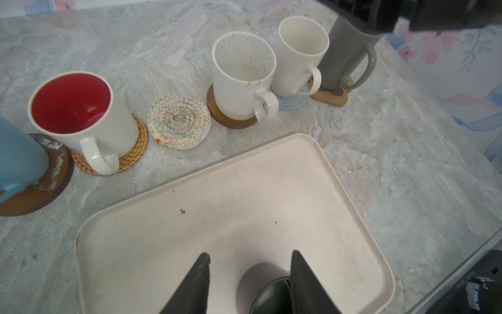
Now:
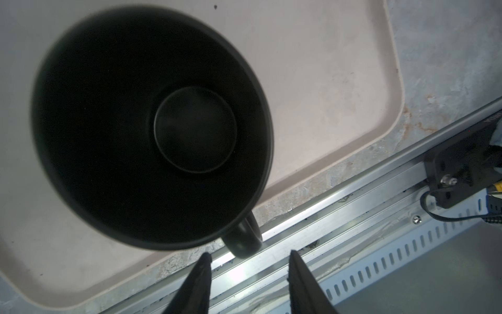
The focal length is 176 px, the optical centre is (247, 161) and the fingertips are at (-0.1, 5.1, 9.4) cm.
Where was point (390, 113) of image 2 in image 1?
[388, 282]
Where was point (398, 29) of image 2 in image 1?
[373, 227]
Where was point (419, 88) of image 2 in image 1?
[400, 262]
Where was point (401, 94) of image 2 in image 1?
[389, 268]
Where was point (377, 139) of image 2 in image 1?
[387, 302]
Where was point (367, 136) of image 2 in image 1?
[379, 300]
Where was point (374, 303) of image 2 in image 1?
out of view
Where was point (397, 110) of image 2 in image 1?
[391, 280]
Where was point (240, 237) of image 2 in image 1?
out of view
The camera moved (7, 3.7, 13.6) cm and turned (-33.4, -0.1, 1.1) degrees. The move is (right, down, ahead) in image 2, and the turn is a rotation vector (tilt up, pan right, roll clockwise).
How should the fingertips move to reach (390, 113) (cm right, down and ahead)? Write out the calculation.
Match in image 1: (388, 282)
Lens distortion: small, but non-square pixels can throw off triangulation
Depth ≈ 17.1 cm
Right of the camera ≈ 14.0 cm
Down from the camera ≈ -4.3 cm
Offset = (right, down, depth) − fingertips = (14.0, -4.3, 17.1) − (-0.1, 5.1, 9.4) = (14.1, -9.4, 7.7) cm
Between the fingers? no
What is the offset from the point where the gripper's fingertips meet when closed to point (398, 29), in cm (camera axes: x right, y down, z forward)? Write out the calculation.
Match in image 1: (373, 227)
Lens distortion: small, but non-square pixels can throw off triangulation
Depth ≈ 16.6 cm
Right of the camera ≈ 14.3 cm
Down from the camera ≈ -11.6 cm
Offset = (right, down, depth) − fingertips = (14.3, -11.6, 16.6) − (-0.1, 5.1, 9.4) = (14.4, -16.7, 7.2) cm
Between the fingers? no
